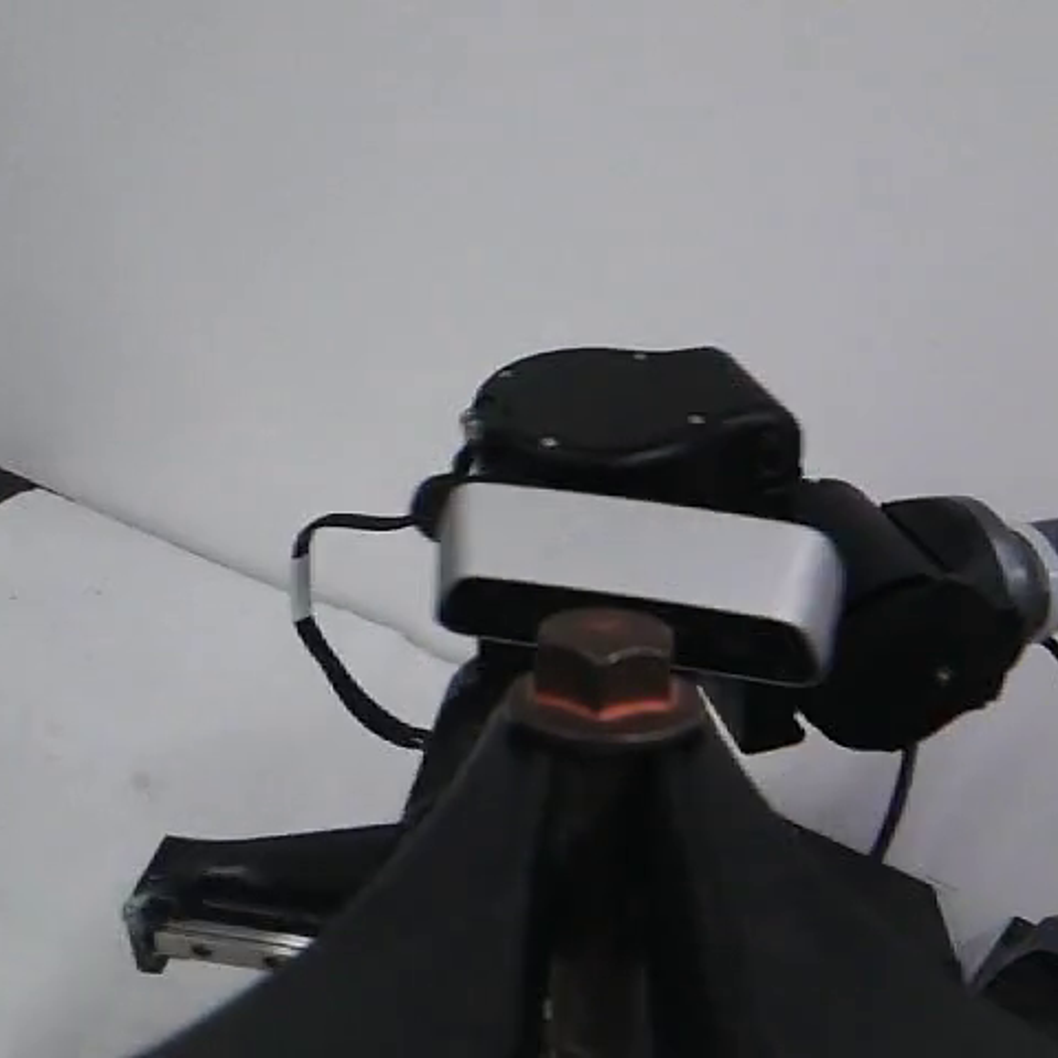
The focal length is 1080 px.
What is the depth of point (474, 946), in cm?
7.2
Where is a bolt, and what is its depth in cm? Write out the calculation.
Position in the image: (600, 660)
Endpoints: (536, 660), (671, 660)
Span in the image = 671 − 536 = 135 px
True span ≈ 1.3 cm
Depth = focal length × true span / span in the image = 1080 × 1.3 / 135 = 10.4 cm
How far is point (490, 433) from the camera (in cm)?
19.3
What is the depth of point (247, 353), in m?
0.708
